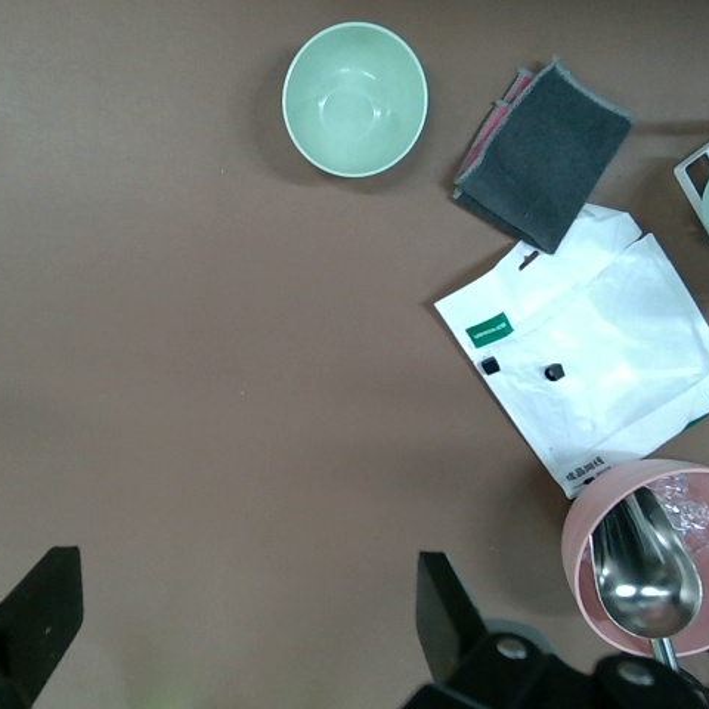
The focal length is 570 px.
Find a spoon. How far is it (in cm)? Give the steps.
Location: (644, 567)
Opposite edges: (605, 610), (690, 560)
Apparent size = sqrt((690 - 605)**2 + (610 - 560)**2) = 99 px
Real size ~ 9.6 cm
Distance = focal length * real size / apparent size = 570 * 9.6 / 99 = 55.3 cm
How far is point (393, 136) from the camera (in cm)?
50.2
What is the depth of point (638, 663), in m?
0.097
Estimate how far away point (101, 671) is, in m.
0.640
